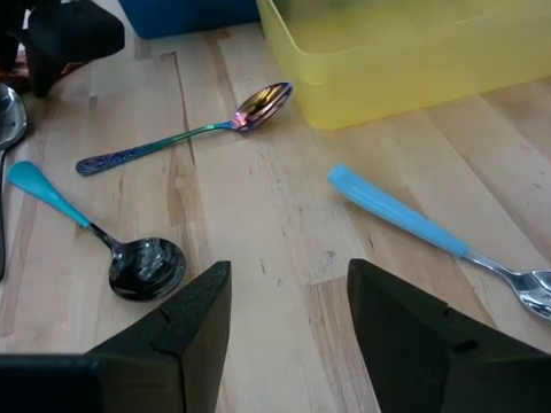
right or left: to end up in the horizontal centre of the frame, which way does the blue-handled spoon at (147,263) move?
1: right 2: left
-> 1
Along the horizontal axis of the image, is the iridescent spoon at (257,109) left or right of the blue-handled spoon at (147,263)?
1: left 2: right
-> 2
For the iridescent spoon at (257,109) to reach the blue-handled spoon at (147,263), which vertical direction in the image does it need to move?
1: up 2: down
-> 2
